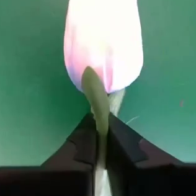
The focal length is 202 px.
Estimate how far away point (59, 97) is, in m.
0.113
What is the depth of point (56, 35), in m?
0.105
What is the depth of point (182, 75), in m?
0.107
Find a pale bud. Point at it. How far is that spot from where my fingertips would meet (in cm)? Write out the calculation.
Where the fingertips would meet: pixel (98, 121), depth ~ 10.9 cm
Pale bud: pixel (103, 32), depth ~ 9.7 cm
Forward = object depth - fingertip depth = 9.7 - 10.9 = -1.2 cm
Right of the fingertips ~ 0.1 cm
Down from the fingertips ~ -4.5 cm
Straight-line distance = sqrt(forward**2 + right**2 + down**2) = sqrt((-1.2)**2 + 0.1**2 + (-4.5)**2) = 4.7 cm
